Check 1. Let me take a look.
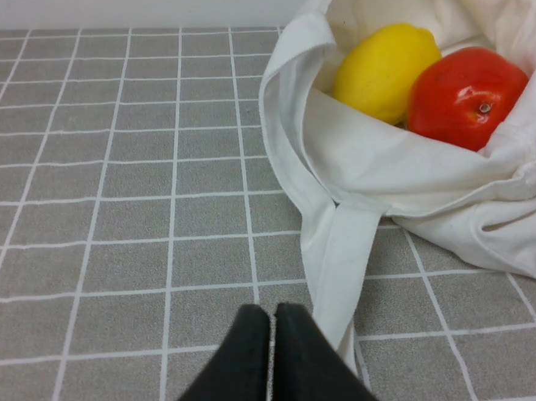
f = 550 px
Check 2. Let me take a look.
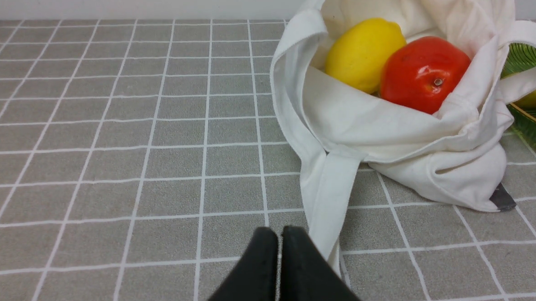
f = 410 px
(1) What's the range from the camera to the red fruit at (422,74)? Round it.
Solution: around 12 inches
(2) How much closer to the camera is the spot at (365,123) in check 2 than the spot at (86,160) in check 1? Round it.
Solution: 2 inches
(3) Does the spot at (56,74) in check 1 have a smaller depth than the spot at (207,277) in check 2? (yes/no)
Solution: no
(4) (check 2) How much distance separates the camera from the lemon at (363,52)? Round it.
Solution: around 14 inches
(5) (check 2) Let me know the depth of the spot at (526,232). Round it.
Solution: around 11 inches
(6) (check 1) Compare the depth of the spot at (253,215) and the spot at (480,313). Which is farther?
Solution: the spot at (253,215)
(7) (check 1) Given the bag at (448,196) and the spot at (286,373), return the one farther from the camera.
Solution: the bag at (448,196)
